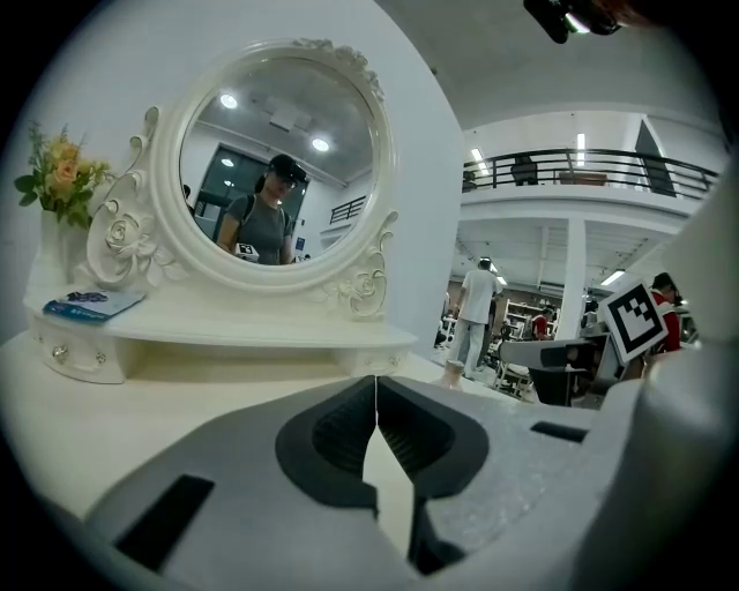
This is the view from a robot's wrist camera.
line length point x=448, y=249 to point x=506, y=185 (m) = 2.99
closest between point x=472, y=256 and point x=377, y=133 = point x=377, y=133
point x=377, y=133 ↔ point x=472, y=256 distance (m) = 4.32
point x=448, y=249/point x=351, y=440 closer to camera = point x=351, y=440
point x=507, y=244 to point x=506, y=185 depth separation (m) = 0.64
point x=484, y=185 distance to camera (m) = 2.45
